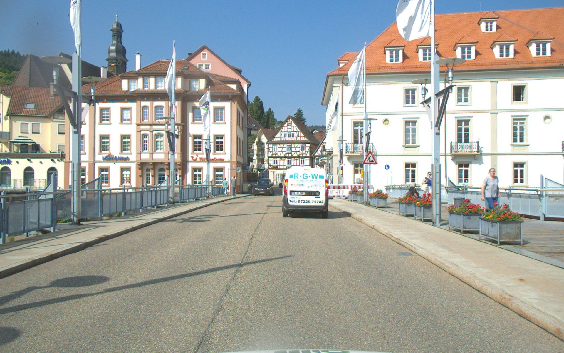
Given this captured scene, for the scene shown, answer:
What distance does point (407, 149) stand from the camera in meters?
42.1

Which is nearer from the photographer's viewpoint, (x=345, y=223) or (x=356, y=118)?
(x=345, y=223)

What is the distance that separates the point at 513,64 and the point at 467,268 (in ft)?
126

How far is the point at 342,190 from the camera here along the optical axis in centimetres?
3699

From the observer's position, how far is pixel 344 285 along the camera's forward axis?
685 cm

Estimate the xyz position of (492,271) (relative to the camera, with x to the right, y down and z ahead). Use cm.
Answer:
(319, 144, 737)

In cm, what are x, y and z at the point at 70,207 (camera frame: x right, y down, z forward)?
(-684, 103, 1501)

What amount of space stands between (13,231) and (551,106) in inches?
1632

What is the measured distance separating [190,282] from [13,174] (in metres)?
54.9

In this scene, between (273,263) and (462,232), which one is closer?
(273,263)

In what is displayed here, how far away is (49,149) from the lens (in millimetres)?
66199

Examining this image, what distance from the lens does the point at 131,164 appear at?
53366 mm

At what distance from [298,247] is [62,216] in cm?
859

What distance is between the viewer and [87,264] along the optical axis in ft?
27.9

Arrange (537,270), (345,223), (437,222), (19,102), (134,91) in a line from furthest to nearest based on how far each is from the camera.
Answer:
(19,102)
(134,91)
(345,223)
(437,222)
(537,270)

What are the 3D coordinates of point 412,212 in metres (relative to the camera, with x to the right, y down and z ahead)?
(4.73, 1.38, 17.76)

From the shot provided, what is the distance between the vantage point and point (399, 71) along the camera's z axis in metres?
41.8

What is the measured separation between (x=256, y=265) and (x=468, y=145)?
37021mm

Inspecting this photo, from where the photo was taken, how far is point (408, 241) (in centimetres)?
1072

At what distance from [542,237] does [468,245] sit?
2.51 meters

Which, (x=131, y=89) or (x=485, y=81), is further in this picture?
(x=131, y=89)

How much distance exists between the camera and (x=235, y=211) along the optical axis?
2163 cm

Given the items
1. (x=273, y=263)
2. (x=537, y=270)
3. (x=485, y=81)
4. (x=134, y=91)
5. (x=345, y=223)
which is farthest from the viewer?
(x=134, y=91)
